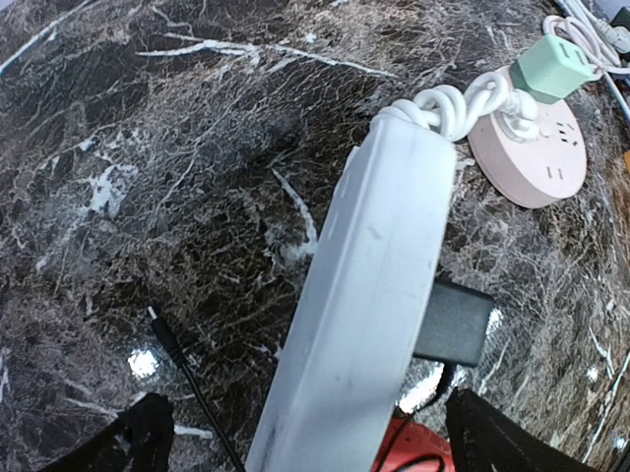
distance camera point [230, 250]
16.7 cm

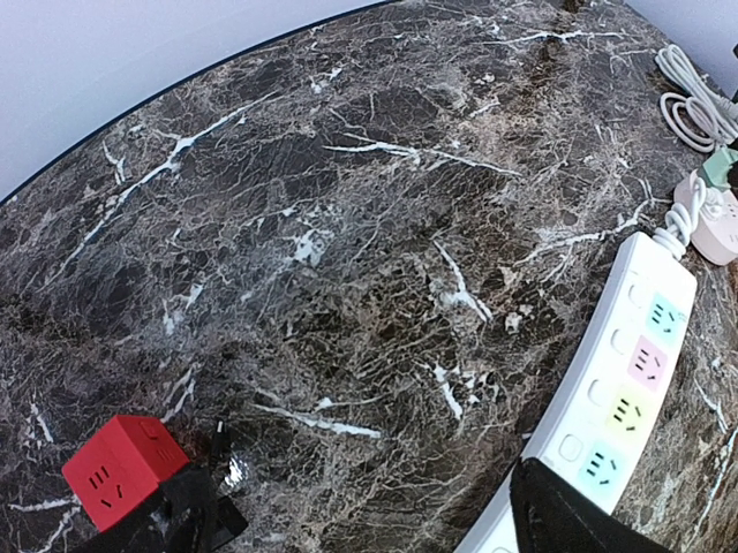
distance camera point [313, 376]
25.6 cm

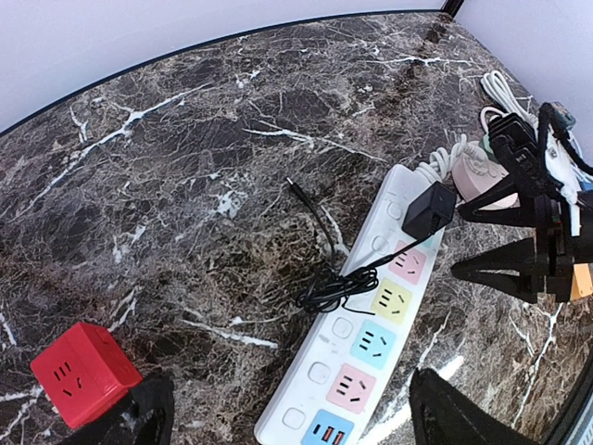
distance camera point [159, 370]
23.6 cm

